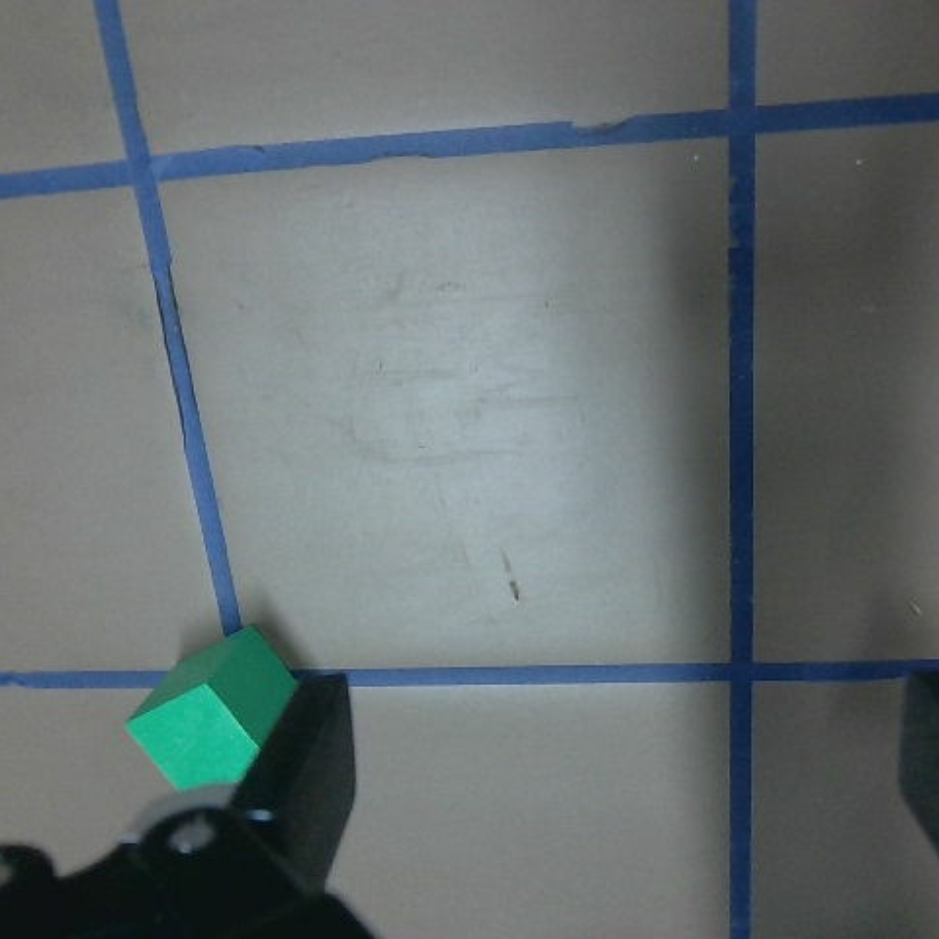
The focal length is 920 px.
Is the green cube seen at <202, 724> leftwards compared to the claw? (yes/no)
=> Yes
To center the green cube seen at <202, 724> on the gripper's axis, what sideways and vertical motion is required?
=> It's 16.9 cm to the left and 11.8 cm down in the gripper's frame.
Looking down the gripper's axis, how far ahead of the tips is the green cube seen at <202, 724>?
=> Roughly 21.0 cm ahead of the tips.
